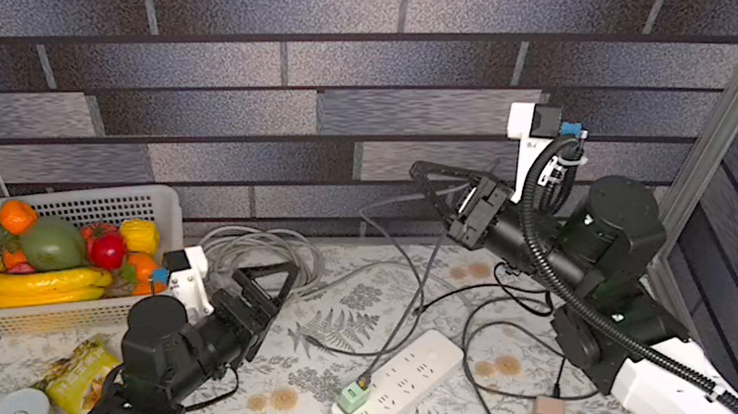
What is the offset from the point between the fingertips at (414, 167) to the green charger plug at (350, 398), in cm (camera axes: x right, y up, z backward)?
-4.5, -26.9, -26.9
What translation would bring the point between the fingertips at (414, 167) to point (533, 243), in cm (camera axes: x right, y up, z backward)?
9.7, -8.2, 6.4
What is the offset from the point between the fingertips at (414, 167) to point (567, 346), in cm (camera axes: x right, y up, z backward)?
11.9, -17.4, 8.6
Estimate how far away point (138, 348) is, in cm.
62.2
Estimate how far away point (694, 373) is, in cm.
52.2
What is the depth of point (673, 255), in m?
1.261
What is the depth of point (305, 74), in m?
1.030
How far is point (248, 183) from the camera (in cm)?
118.0
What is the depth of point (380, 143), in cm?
111.8
